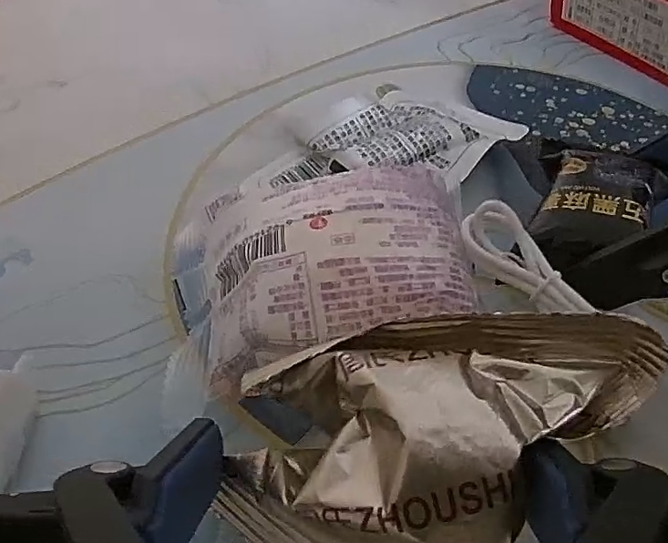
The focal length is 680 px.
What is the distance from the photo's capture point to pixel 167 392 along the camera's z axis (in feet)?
0.65

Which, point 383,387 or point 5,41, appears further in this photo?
point 5,41

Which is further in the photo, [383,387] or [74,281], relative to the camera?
[74,281]

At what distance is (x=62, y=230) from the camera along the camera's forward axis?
0.856 feet

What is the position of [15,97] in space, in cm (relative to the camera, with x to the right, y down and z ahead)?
(-18.1, -9.8, 34.8)

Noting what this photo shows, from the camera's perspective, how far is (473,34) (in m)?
0.37

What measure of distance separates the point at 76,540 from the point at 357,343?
0.254 ft

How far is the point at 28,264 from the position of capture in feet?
0.81

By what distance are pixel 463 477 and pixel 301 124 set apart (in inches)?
8.48

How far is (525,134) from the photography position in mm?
272

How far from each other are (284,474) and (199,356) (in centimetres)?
6.7

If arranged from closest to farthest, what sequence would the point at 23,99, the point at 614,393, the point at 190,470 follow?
1. the point at 190,470
2. the point at 614,393
3. the point at 23,99

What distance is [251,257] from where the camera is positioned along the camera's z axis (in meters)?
0.19

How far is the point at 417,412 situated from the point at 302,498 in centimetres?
2.8

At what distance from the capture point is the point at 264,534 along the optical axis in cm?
13.3

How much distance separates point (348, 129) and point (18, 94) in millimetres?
209

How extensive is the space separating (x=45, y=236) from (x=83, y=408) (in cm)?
9.2

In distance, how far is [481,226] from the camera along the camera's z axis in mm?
203

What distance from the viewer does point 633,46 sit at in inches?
13.00

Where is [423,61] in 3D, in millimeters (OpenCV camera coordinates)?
(46, -110, 344)

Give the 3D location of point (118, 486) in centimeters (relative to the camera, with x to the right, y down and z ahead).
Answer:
(-3.3, 3.3, 9.8)

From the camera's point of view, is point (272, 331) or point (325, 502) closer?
point (325, 502)

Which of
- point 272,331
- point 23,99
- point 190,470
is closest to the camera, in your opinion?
point 190,470
